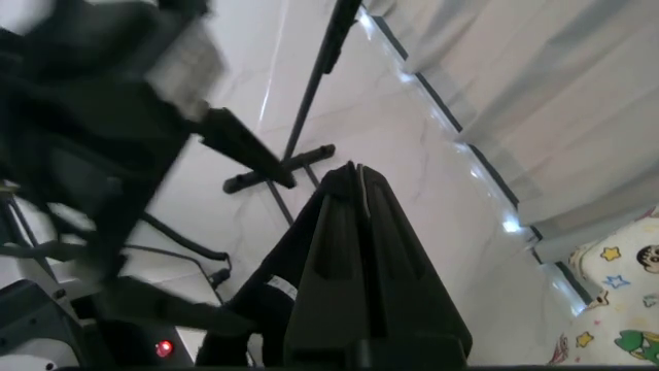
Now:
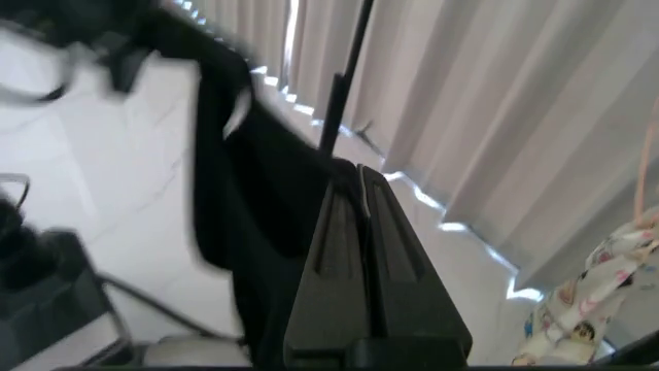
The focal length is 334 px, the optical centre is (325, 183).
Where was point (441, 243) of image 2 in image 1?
[443, 171]
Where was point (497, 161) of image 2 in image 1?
[537, 89]
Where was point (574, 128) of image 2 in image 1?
[653, 67]
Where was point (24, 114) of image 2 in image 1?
out of view
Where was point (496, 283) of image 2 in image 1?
[490, 223]
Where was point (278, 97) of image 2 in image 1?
out of view
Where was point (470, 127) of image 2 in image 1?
[518, 40]
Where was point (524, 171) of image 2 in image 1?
[564, 108]
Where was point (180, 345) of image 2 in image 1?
[132, 259]
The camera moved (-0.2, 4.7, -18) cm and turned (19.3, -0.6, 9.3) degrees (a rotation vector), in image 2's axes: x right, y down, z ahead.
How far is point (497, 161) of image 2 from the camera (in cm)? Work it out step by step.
Same point in image 1: (537, 89)
Lens distortion: small
Without the rotation = (537, 89) rotated by (-19.3, 0.6, -9.3) degrees = (523, 172)
Parallax in x = 523 - 497 = 26 px
Pixels from centre = 523 - 325 = 198 px
Depth = (focal length * move right - pixels from centre * move ahead) / parallax = (334 * (-0.2) - 198 * (-18)) / 26 = (-66.8 - (-3564)) / 26 = 3497.2 / 26 = 134.5 cm
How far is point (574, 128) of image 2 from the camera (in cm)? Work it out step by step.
Same point in image 1: (653, 67)
Lens distortion: too large to triangulate
Depth by eye ≈ 112.2 cm
